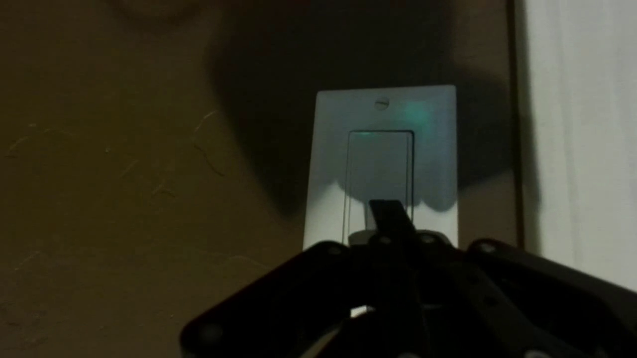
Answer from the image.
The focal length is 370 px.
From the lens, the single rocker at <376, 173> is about 19 centimeters away.
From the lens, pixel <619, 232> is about 15 centimeters away.
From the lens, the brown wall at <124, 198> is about 23 centimeters away.
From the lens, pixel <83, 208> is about 23 centimeters away.
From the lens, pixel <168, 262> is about 21 centimeters away.
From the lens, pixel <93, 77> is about 25 centimeters away.
